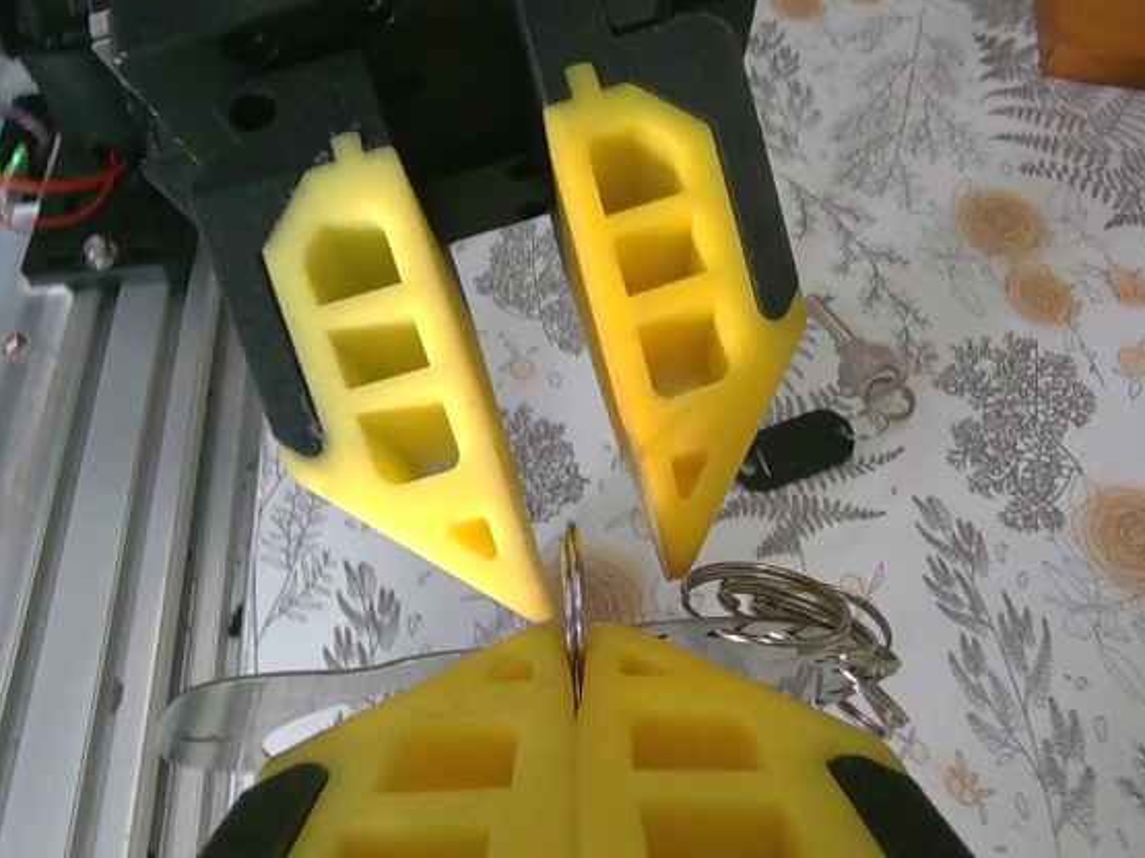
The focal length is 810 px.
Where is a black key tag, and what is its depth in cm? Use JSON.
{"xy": [809, 444], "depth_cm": 29.5}
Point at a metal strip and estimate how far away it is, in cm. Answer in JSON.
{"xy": [71, 691], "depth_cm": 25.9}
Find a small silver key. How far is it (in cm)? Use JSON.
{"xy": [873, 372], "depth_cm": 31.6}
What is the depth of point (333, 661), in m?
0.262
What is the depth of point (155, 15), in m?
0.101
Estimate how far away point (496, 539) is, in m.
0.101
